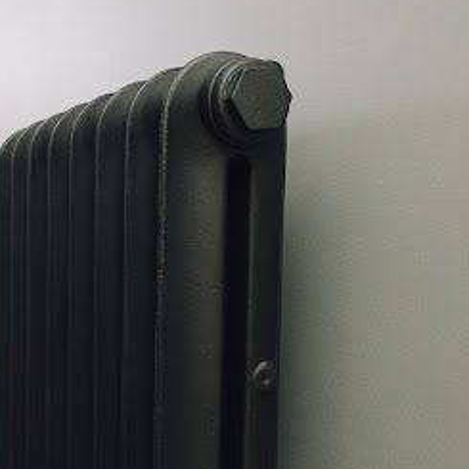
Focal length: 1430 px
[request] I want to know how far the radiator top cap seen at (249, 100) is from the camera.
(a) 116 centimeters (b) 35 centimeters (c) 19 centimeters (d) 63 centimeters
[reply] a
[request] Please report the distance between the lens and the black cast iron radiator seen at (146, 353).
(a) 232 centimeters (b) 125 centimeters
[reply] b
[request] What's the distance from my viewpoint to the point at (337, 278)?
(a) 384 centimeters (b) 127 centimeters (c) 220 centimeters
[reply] b
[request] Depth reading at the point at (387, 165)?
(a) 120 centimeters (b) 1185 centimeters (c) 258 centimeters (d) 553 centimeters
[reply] a
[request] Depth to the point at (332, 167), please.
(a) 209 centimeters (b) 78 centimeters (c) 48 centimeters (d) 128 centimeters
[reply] d
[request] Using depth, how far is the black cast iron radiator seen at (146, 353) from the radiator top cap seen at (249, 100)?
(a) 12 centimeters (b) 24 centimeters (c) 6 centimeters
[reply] b
